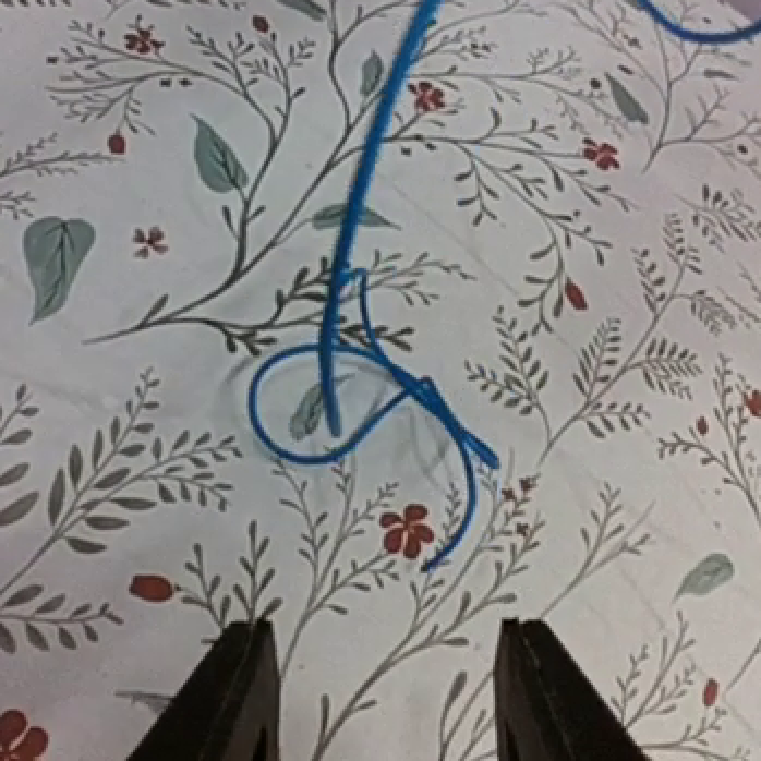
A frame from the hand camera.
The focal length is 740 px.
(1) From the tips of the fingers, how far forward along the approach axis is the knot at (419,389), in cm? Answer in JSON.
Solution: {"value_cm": 10.4}
